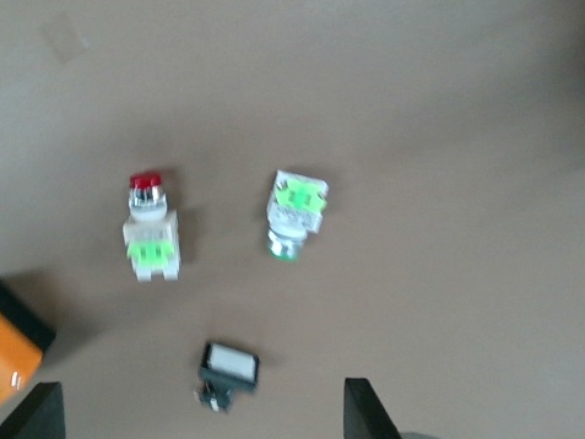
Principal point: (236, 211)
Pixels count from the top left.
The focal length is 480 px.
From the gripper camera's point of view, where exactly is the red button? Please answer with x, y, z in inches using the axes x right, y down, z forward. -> -2.6, 0.7, 14.1
